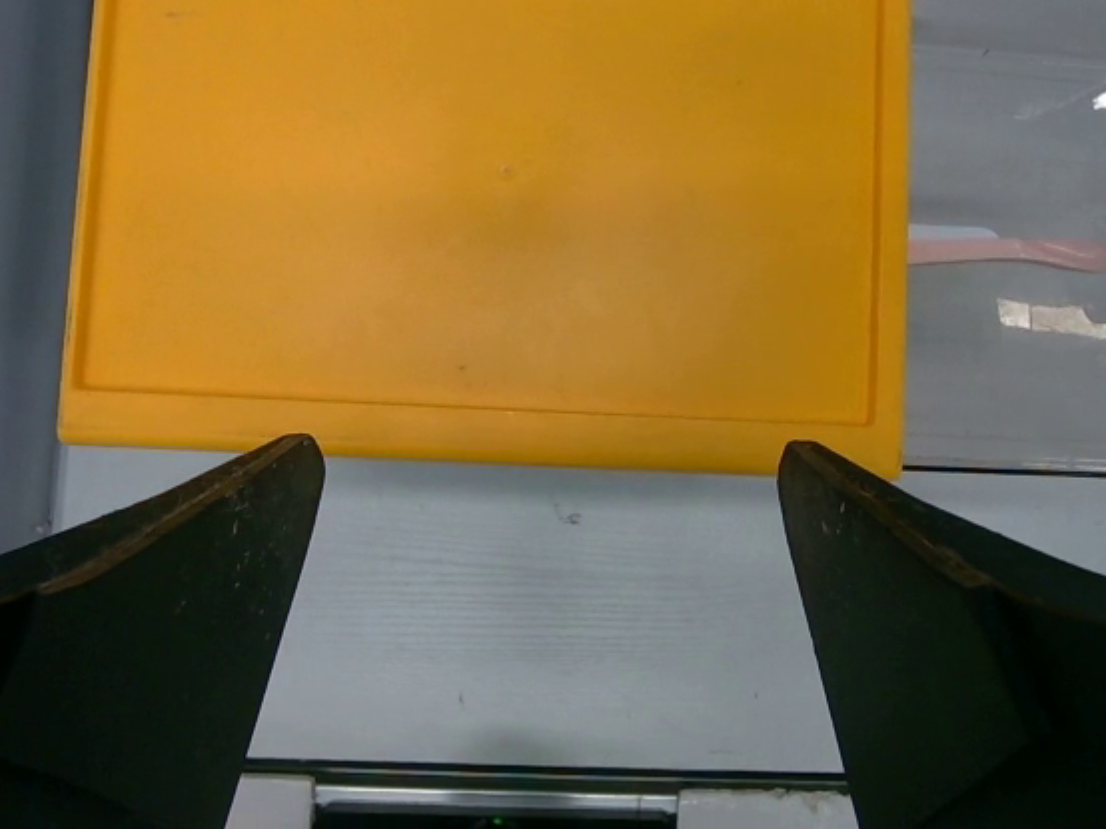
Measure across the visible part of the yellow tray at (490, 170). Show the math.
Physical size ≈ 22.8 cm
Edges: (82, 153), (908, 192)
Size in pixels = √((908 - 82)² + (192 - 153)²) = 827 px
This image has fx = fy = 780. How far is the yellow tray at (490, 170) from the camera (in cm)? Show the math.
Distance from the camera = focal length × physical size / size in pixels = 780 × 22.8 / 827 = 21.5 cm
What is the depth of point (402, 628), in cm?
43.4
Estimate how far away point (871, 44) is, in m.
0.22
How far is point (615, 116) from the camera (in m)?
0.22
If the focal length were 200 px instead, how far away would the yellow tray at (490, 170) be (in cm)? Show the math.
Distance from the camera = focal length × physical size / size in pixels = 200 × 22.8 / 827 = 5.5 cm
